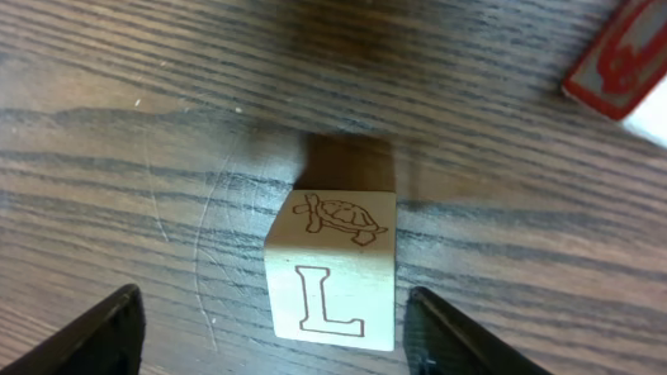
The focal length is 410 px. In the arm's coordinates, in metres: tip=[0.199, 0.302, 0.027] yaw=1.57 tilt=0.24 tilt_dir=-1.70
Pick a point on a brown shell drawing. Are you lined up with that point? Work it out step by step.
Brown shell drawing: at (343, 216)
Where the gripper would land: (278, 291)
Gap right in the image ≈ 0.014 m
Gap up in the image ≈ 0.014 m
Image right, in the arm's axes = (cos(yaw), sin(yaw)) = (cos(1.57), sin(1.57)) = (0.001, 1.000)
Image up, in the arm's axes = (-sin(yaw), cos(yaw)) = (-1.000, 0.001)
Move = gap right × image right + gap up × image up = 0.014 × (0.001, 1.000) + 0.014 × (-1.000, 0.001) = (-0.014, 0.014) m
Target = tip + move = (0.199, 0.302) + (-0.014, 0.014) = (0.185, 0.316) m
Length of the move = √((-0.014)² + 0.014²) = 0.01980 m
Lined up (within 0.02 m)? 0.01980 < 0.02, so yes
